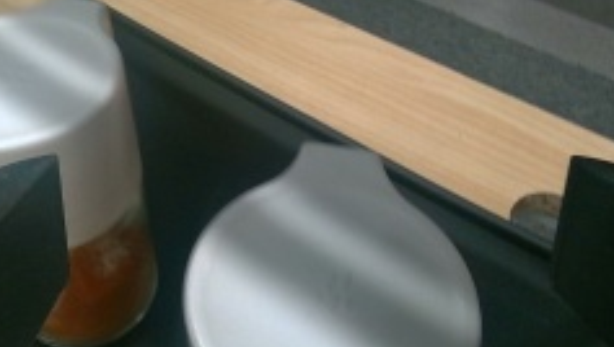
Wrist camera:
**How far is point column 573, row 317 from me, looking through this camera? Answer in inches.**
approx. 11.6in

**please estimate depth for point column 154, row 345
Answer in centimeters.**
approx. 25.9cm

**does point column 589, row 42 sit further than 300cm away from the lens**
no

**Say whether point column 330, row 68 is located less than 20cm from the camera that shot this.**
no

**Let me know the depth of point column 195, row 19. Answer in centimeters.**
approx. 44.0cm

